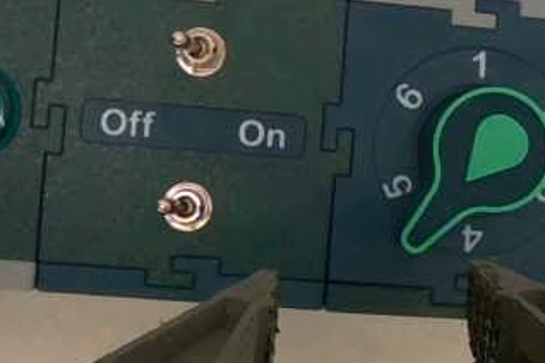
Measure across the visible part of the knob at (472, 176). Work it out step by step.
True size ≈ 3.7 cm
Edge pixels: (442, 111), (490, 214)
Size in pixels = √((490 − 442)² + (214 − 111)²) = 114 px
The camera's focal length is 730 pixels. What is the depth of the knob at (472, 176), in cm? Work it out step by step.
Depth = focal length × true size / size in pixels = 730 × 3.7 / 114 = 23.7 cm
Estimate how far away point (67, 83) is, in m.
0.247
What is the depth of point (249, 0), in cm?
25.2
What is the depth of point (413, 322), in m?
0.340
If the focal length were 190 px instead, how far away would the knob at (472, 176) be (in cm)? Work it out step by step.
Depth = focal length × true size / size in pixels = 190 × 3.7 / 114 = 6.2 cm
